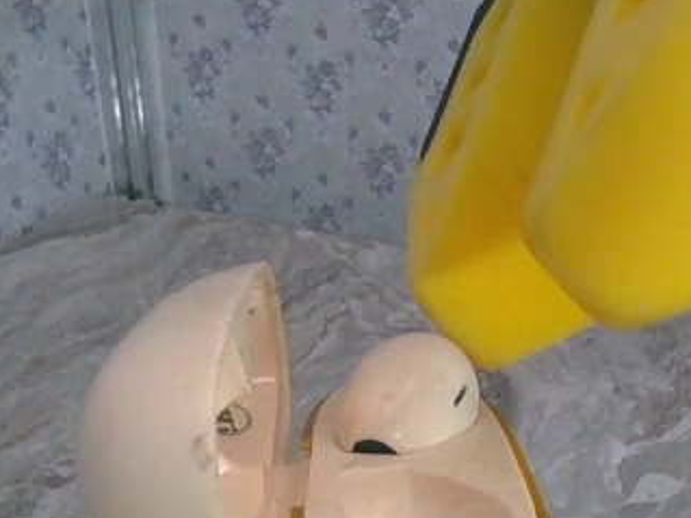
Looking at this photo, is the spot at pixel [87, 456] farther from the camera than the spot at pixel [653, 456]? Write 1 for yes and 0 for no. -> 0
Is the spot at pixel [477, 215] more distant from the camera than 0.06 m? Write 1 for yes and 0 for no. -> 1
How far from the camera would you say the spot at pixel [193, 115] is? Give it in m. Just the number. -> 0.813
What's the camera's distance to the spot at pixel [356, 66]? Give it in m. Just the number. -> 0.730
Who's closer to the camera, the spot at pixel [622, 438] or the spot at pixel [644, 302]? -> spot at pixel [644, 302]
